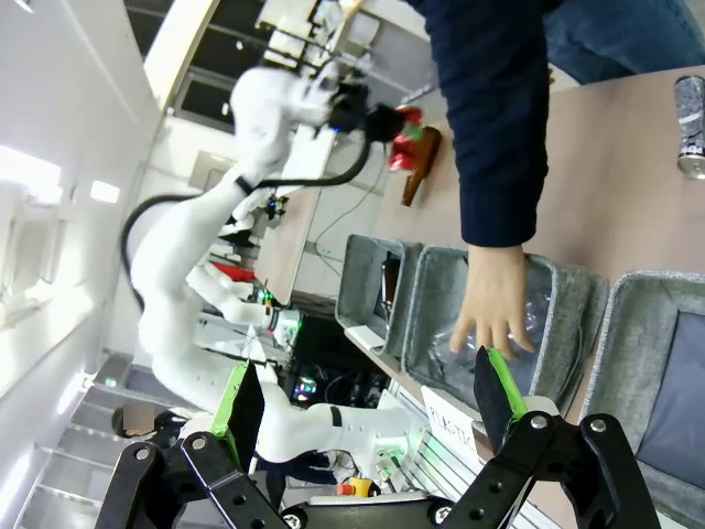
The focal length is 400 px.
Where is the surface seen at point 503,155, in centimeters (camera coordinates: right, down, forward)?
(14.8, -11.4, 36.4)

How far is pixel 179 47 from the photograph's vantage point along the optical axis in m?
4.705

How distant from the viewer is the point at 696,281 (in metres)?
0.235

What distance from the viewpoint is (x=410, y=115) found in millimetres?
713

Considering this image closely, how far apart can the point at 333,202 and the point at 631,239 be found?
7.952 ft

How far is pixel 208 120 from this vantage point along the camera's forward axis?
17.435 ft

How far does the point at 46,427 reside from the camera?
289.4cm

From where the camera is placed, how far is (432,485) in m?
0.806

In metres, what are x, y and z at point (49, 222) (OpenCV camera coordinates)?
(-2.413, -0.399, 2.538)

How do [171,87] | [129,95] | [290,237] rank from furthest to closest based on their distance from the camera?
[171,87] > [129,95] > [290,237]

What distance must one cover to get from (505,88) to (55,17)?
8.821ft

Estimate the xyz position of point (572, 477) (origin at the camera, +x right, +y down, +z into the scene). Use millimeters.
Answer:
(60, 57, 89)

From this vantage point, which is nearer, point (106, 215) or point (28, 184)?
point (28, 184)

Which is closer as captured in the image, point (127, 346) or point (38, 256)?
point (38, 256)

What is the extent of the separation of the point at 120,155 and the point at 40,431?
3.016m

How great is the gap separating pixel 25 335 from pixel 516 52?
11.635ft

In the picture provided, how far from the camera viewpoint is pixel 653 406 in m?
0.321

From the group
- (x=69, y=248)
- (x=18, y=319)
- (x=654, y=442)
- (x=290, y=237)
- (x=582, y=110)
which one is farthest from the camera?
(x=69, y=248)

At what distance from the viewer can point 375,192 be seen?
2.829m

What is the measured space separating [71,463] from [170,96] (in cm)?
472.8

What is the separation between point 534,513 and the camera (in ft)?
1.809

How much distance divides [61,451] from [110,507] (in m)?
4.322

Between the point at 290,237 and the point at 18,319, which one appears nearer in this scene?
the point at 290,237
